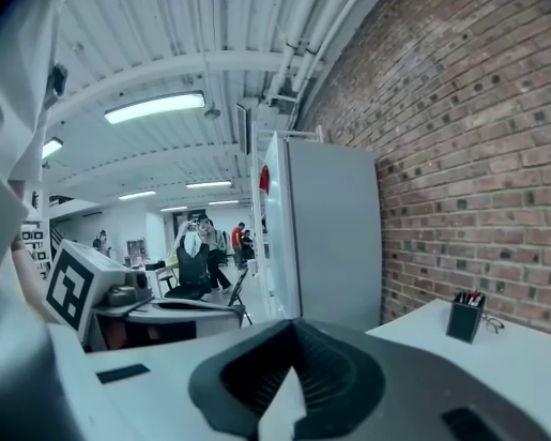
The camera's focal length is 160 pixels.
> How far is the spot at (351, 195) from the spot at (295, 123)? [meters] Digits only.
1.80
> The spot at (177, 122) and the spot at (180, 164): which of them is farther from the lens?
spot at (180, 164)
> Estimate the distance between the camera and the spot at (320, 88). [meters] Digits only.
1.40
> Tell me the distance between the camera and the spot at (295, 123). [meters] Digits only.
2.06
